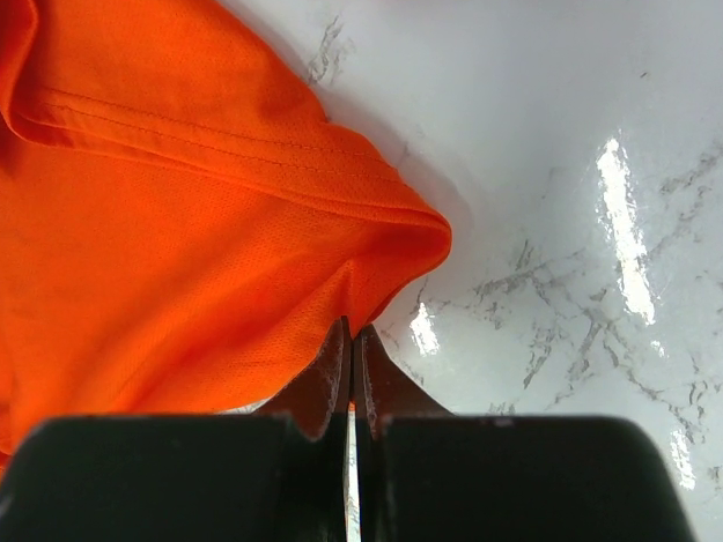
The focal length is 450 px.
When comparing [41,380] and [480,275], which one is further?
[41,380]

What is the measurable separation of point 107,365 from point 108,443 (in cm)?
20.9

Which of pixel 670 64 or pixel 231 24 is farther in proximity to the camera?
pixel 231 24

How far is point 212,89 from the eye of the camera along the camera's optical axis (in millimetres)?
150

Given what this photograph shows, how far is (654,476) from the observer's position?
3.1 cm

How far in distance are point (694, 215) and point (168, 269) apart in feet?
0.599

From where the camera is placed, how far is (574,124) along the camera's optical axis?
0.124 meters

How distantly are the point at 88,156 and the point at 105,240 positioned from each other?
0.036 meters

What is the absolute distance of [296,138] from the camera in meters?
0.144

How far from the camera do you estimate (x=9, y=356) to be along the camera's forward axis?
244 mm

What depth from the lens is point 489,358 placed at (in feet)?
0.526

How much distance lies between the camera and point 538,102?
12.5 centimetres

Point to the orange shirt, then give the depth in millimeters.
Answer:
[178, 245], 181 millimeters

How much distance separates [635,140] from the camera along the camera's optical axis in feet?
0.395

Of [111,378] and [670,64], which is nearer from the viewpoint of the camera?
[670,64]

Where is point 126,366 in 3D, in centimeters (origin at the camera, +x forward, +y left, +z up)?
(20.4, 10.7, -4.4)

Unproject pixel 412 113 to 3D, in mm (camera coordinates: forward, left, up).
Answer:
(139, -16, 48)

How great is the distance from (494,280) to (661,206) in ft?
0.167
